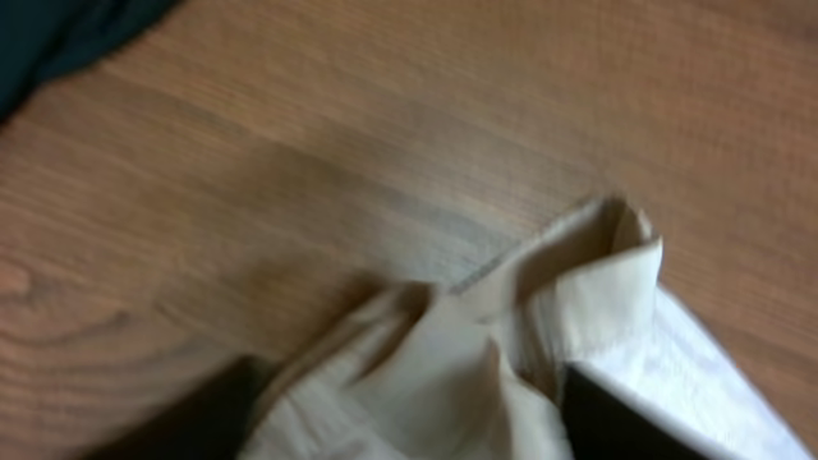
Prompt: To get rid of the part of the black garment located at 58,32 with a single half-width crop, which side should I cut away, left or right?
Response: left

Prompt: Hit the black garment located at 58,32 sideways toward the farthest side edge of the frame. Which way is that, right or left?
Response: right

